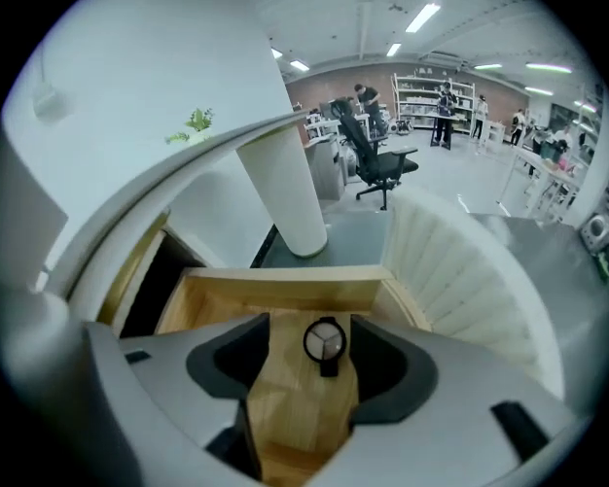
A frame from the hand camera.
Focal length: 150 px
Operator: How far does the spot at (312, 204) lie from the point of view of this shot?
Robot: Approx. 71.1cm.
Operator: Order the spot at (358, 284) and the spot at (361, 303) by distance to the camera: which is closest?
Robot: The spot at (358, 284).
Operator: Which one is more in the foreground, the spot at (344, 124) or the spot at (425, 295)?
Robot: The spot at (425, 295).
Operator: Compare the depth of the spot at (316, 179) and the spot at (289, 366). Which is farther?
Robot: The spot at (316, 179).
